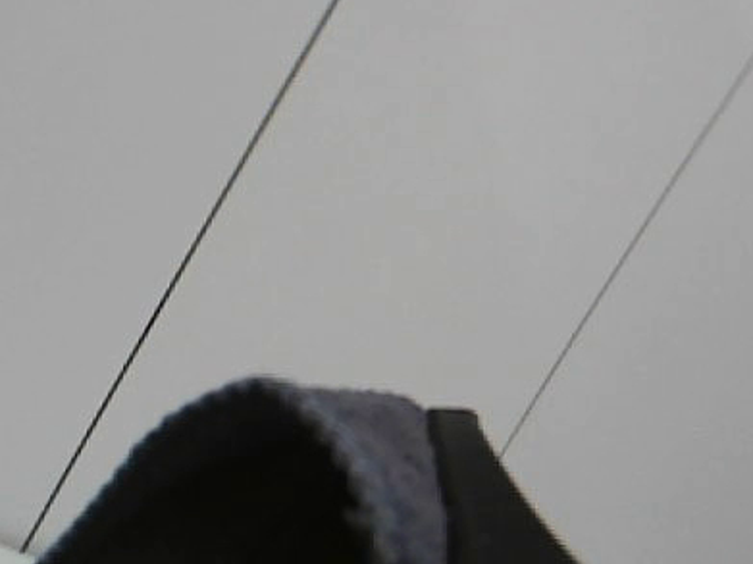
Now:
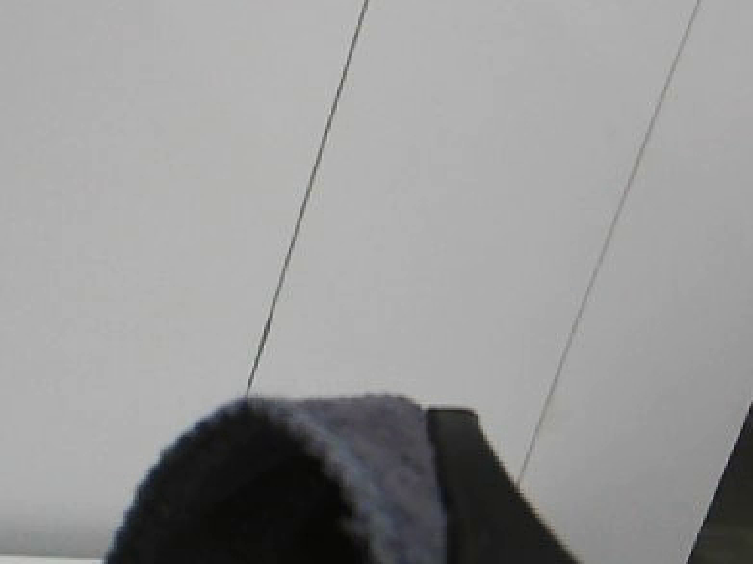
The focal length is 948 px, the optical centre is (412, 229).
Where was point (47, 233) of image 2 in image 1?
[336, 334]
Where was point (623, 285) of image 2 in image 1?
out of view
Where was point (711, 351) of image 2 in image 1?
out of view
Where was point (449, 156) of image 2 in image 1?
[702, 352]
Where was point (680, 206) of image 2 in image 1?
out of view
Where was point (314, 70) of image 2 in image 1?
[605, 245]
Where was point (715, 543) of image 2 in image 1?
out of view
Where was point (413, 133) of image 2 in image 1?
[675, 322]
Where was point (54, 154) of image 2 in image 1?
[365, 267]
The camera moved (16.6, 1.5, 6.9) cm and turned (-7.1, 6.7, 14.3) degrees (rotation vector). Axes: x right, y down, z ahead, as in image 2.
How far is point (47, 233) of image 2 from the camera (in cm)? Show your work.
Same point in image 1: (336, 334)
Lens distortion: small
Corrected for the turn = (336, 334) rotated by (7.1, -6.7, -14.3) degrees = (239, 247)
Shift in x = 239 − 47 = 192 px
Pixels from centre = 239 − 412 = -173 px
Depth = (focal length × move right − pixels from centre × move ahead) / shift = (948 × 16.6 − (-173) × 6.9) / 192 = (15736.8 − (-1193.7)) / 192 = 16930.5 / 192 = 88.2 cm
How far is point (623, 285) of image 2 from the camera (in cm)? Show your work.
Same point in image 1: out of view, so can't triangulate
Depth ≈ 119.9 cm
